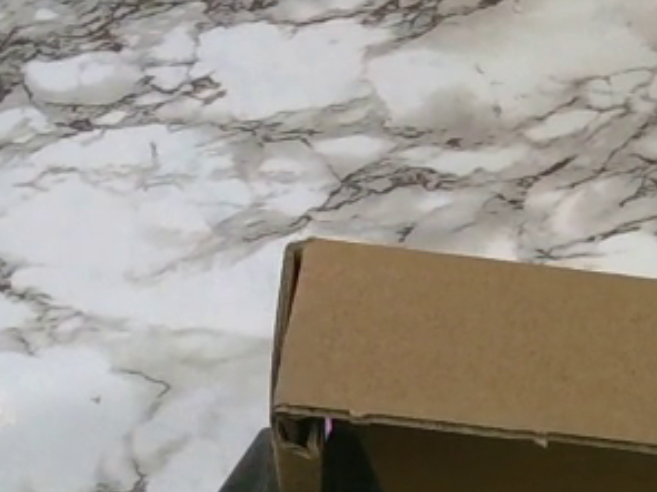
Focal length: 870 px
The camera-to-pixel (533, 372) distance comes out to 104 millimetres.
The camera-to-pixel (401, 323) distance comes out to 108 millimetres.
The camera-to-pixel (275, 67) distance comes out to 299 millimetres.
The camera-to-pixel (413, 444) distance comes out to 144 millimetres.
